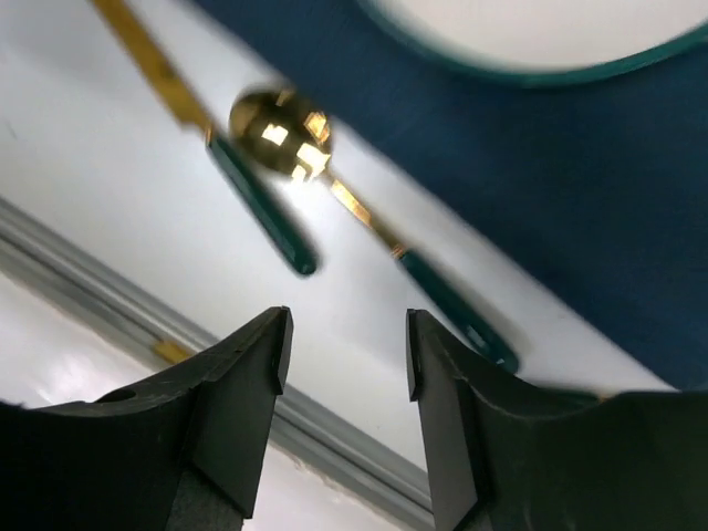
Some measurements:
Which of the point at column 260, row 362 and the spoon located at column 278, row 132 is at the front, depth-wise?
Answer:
the point at column 260, row 362
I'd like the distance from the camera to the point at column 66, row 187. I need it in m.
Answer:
0.241m
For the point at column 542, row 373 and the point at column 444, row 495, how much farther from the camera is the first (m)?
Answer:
0.141m
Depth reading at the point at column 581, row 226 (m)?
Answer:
0.186m
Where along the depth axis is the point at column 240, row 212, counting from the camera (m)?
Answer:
0.225m
